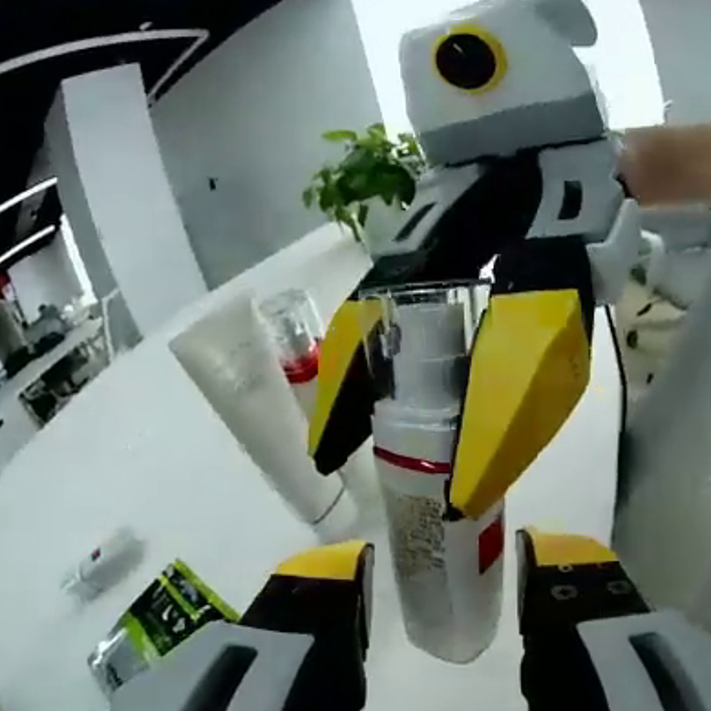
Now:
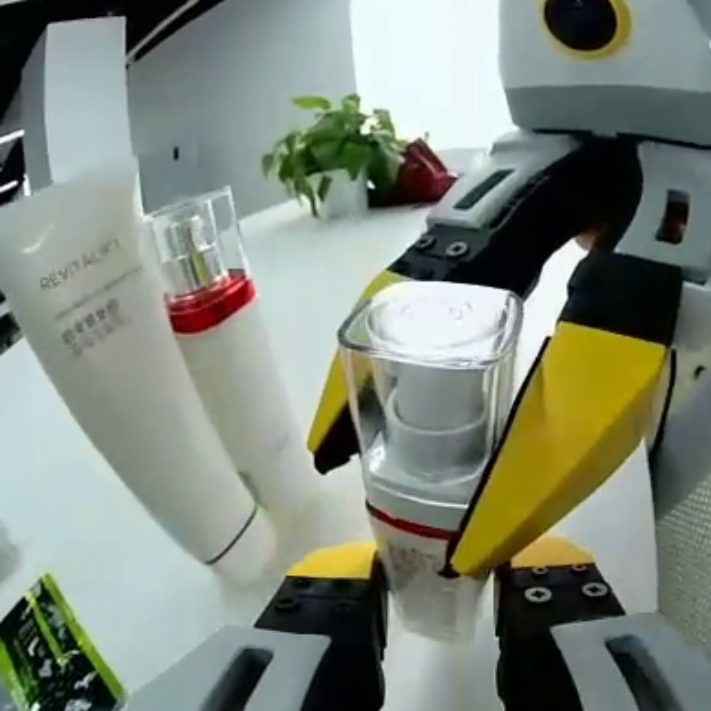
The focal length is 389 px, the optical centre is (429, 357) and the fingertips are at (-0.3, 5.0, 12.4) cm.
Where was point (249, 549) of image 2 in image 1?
[338, 516]
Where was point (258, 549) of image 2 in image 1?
[343, 516]
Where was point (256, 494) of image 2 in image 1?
[342, 480]
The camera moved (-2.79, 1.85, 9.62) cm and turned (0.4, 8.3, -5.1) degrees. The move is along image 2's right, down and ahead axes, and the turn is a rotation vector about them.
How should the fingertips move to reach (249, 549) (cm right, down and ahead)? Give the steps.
In image 1: (338, 516)
Lens distortion: too large to triangulate
Depth by eye ~ 15.2 cm
Right of the camera ~ -8.5 cm
Down from the camera ~ 9.0 cm
From the fingertips = (right, down, depth) - fingertips = (-8.5, 9.0, 15.2) - (-0.3, 5.0, 12.4) = (-8.2, 4.0, 2.8) cm
Between the fingers? no
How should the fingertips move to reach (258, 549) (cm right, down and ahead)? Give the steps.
In image 1: (343, 516)
Lens distortion: too large to triangulate
Depth by eye ~ 15.8 cm
Right of the camera ~ -8.3 cm
Down from the camera ~ 9.2 cm
From the fingertips = (right, down, depth) - fingertips = (-8.3, 9.2, 15.8) - (-0.3, 5.0, 12.4) = (-8.0, 4.2, 3.4) cm
Between the fingers? no
